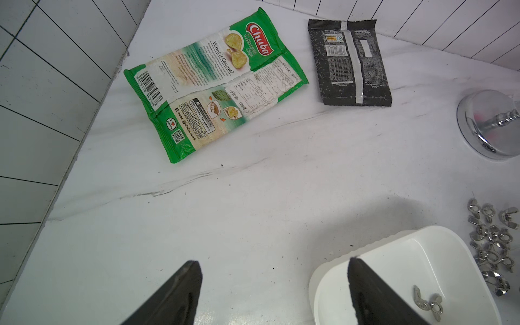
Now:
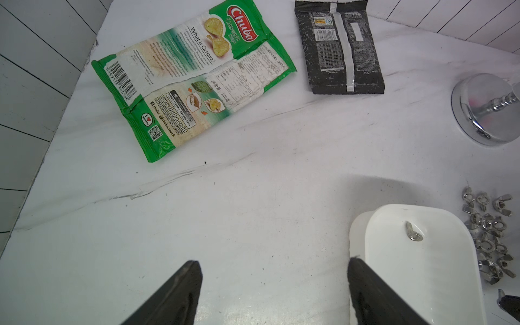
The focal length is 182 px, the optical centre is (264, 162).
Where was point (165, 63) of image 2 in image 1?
[188, 73]
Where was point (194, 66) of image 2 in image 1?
[214, 77]
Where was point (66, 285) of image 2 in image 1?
[92, 273]
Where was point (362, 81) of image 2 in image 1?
[371, 94]
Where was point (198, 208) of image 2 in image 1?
[214, 208]
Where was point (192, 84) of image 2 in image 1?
[213, 92]
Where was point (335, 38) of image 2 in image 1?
[346, 54]
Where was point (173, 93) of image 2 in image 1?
[195, 100]
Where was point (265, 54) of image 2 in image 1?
[279, 67]
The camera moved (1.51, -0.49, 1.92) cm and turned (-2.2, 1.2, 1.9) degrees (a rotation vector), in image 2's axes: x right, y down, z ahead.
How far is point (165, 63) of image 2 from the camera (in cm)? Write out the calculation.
Match in image 1: (188, 73)
Lens distortion: small, but non-square pixels can throw off triangulation
Depth by eye ≈ 29.8 cm
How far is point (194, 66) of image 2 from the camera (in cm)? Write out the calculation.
Match in image 1: (214, 77)
Lens distortion: small, but non-square pixels can throw off triangulation
Depth by eye ≈ 30.8 cm
